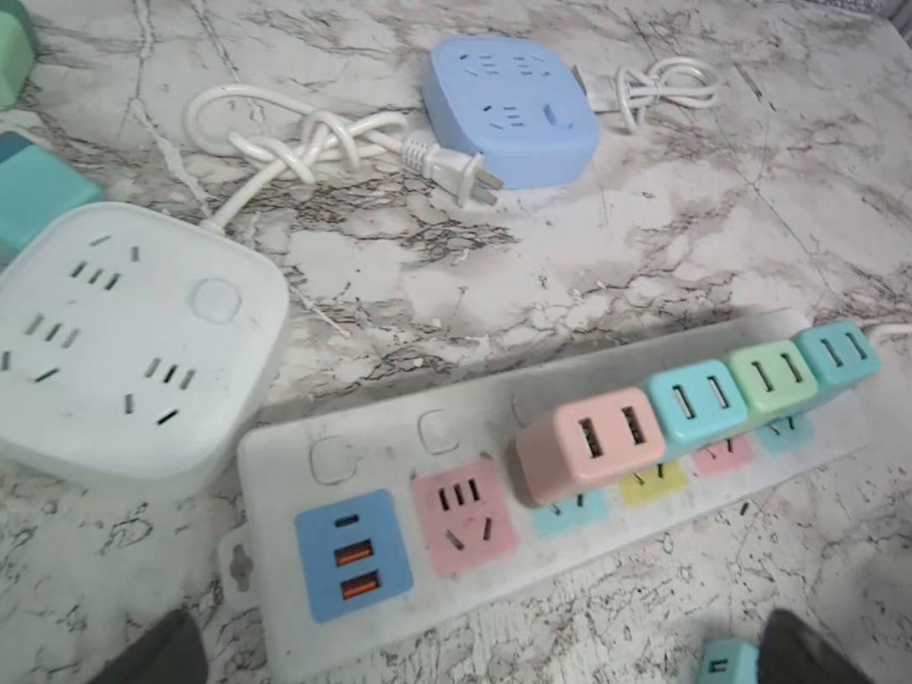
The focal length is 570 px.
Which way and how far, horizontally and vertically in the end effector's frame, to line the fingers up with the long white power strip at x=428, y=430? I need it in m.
Shift 0.015 m left and 0.046 m down.
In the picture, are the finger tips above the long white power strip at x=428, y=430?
No.
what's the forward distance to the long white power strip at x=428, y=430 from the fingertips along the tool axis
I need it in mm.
Roughly 112 mm ahead of the tips.
